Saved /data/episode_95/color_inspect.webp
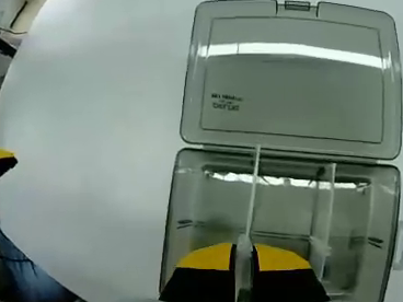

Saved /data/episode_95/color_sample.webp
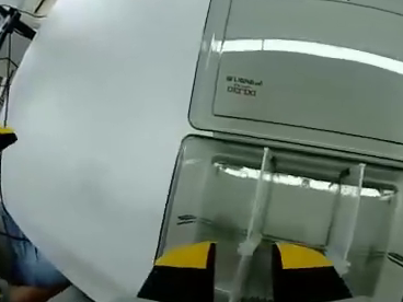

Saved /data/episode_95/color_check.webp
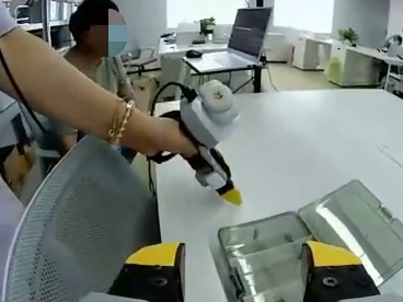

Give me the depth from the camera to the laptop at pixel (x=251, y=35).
892 millimetres

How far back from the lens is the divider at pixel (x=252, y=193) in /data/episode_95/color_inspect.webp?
181 millimetres

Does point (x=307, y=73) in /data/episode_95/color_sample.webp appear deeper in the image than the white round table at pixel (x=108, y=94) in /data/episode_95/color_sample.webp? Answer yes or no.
no

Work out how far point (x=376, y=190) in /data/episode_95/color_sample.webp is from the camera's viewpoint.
131 millimetres

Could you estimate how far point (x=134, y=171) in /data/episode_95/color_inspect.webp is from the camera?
230 millimetres

